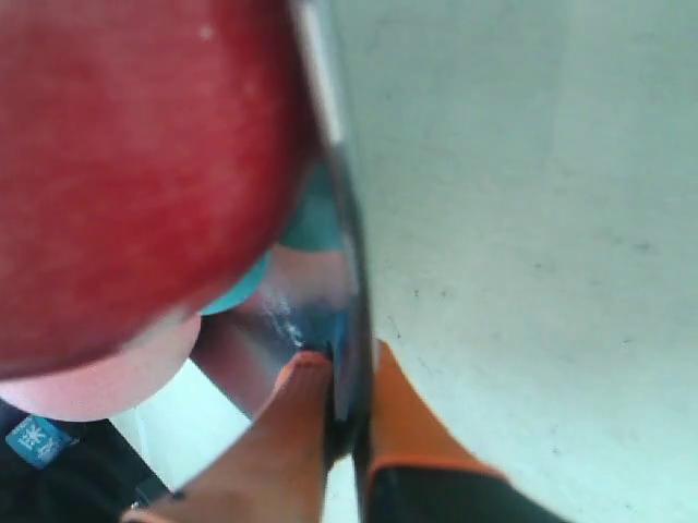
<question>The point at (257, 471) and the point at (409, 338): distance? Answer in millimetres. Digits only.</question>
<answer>167</answer>
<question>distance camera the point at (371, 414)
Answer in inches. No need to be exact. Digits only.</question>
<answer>3</answer>
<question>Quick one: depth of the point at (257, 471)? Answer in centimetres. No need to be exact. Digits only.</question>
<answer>7</answer>
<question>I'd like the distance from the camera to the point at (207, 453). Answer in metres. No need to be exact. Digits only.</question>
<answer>0.45</answer>
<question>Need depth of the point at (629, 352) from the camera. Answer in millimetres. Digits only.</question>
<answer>162</answer>
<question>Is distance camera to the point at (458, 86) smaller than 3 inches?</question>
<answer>Nope</answer>
